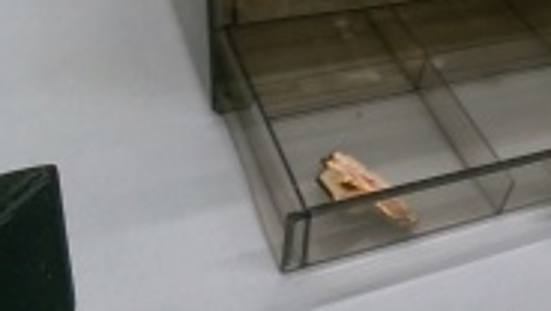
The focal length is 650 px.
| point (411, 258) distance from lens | 20.6 centimeters |
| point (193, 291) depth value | 19.8 centimeters |
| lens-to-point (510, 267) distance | 20.4 centimeters |
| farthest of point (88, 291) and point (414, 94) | point (414, 94) |
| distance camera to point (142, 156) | 23.7 centimeters |
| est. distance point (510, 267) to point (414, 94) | 8.5 centimeters |
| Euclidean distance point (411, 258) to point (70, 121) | 13.5 centimeters |
